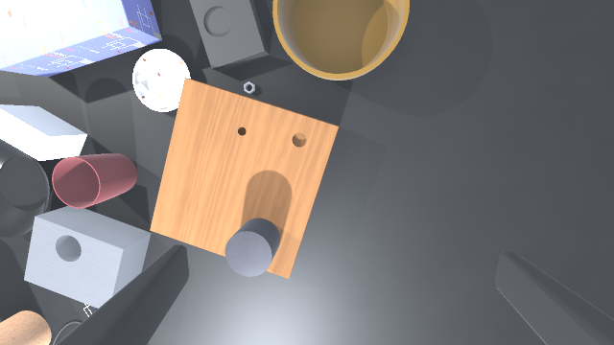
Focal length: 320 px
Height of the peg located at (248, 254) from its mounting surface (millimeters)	48
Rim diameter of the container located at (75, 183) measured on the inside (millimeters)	59
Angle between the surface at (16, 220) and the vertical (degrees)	43
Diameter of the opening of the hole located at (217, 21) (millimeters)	35
